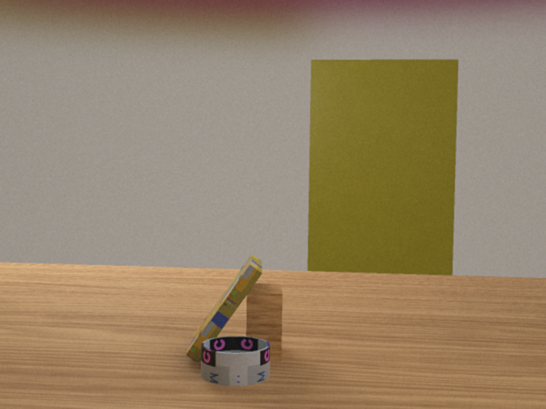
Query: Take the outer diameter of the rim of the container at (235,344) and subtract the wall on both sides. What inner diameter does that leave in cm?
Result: 5.3
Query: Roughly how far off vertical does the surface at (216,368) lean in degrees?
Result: 0
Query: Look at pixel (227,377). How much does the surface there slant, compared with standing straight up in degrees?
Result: 0
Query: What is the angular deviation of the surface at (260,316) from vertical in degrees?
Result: 0
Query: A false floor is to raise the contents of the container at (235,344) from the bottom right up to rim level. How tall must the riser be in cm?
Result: 2.4
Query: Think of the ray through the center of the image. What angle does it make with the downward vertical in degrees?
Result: 87
